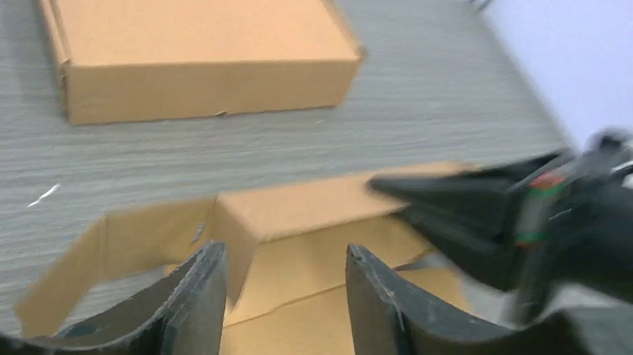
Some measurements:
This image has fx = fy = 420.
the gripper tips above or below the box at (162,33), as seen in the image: below
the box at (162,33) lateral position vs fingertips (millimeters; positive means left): 96
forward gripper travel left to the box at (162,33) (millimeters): 220
